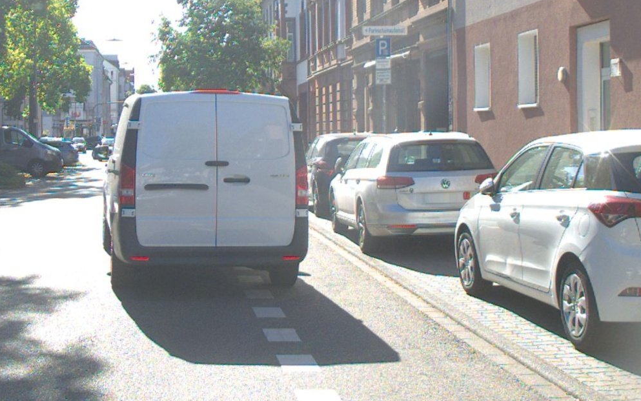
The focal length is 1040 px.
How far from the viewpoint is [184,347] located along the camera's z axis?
7.54 m

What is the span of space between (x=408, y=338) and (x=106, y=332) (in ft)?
7.53

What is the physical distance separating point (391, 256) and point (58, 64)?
4920cm

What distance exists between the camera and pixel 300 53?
2161 inches

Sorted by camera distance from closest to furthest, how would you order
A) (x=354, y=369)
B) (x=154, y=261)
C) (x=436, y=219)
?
(x=354, y=369) → (x=154, y=261) → (x=436, y=219)

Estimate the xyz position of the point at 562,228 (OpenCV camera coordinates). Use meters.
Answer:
(1.79, 0.20, 8.00)

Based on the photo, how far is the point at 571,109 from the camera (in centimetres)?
1873

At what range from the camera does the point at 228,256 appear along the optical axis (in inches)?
373

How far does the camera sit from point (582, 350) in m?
7.60

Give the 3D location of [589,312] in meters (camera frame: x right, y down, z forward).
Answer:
(1.87, 0.74, 7.56)

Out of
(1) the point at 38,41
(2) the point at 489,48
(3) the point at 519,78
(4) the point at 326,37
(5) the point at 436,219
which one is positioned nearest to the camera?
(5) the point at 436,219

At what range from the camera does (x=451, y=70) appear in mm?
25471

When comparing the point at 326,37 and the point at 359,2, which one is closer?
the point at 359,2

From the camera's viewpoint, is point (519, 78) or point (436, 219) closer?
point (436, 219)

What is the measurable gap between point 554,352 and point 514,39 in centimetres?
1474

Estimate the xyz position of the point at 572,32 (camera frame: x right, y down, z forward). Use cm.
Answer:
(440, -281, 1859)

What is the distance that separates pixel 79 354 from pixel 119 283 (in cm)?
272

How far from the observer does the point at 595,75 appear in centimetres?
1842

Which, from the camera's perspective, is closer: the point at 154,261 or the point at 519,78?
the point at 154,261

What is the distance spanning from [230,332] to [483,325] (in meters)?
2.07

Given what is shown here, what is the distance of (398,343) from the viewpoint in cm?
782

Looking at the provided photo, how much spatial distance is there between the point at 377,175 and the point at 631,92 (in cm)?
537

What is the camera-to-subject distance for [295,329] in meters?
8.33
